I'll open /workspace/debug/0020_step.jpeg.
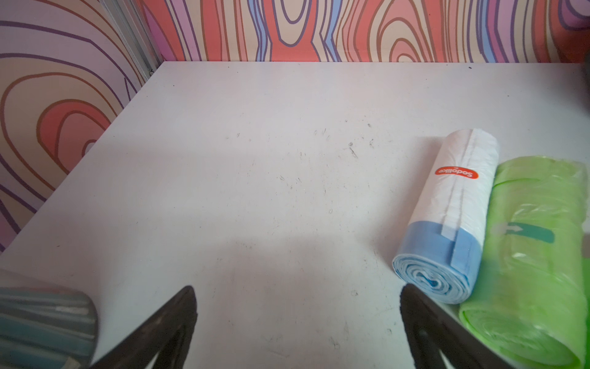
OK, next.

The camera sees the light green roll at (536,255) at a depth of 117 mm.
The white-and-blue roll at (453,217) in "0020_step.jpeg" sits 138 mm from the camera.
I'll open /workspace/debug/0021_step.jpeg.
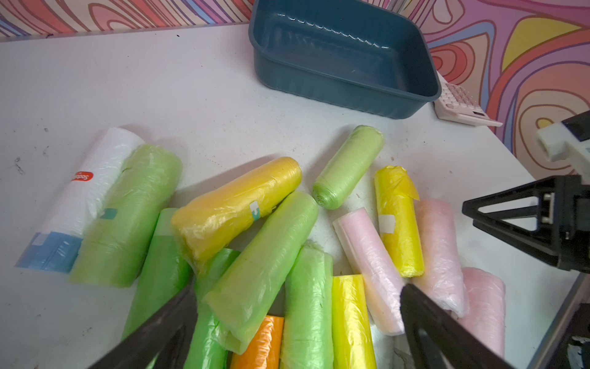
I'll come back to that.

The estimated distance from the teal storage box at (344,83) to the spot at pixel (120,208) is 335 mm.
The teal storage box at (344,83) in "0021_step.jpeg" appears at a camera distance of 340 mm.
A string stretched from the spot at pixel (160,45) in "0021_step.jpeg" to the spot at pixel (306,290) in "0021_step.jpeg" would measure 432 mm.
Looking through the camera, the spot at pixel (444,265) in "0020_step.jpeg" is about 120 mm away.
